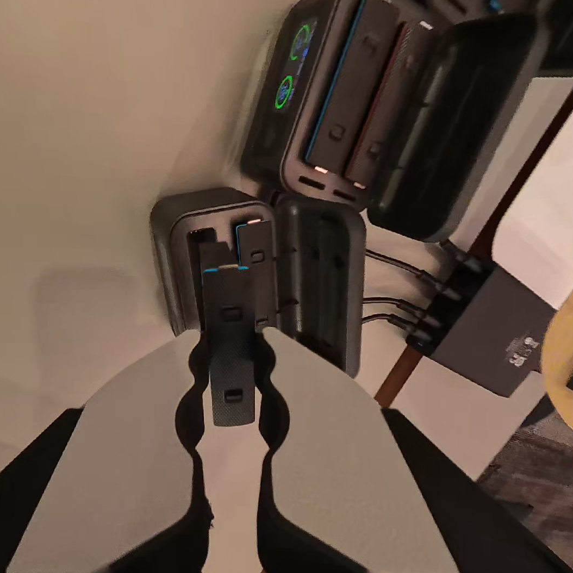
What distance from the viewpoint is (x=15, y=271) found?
195mm

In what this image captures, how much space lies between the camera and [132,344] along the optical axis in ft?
0.76

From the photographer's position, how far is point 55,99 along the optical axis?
0.19m

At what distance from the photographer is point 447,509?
0.233 feet

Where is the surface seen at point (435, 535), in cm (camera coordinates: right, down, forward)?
(2.3, 3.9, 6.6)

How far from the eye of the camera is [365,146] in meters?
0.19

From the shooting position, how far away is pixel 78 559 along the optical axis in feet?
0.18

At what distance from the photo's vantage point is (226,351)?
132 mm

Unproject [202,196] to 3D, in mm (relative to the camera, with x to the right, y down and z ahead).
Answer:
(-39, -38, 201)

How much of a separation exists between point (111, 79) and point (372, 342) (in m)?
0.21

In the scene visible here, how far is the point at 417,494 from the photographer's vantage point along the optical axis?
7.3 centimetres

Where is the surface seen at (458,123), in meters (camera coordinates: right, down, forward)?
(0.062, -0.059, 0.190)

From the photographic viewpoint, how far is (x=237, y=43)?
21.2 cm
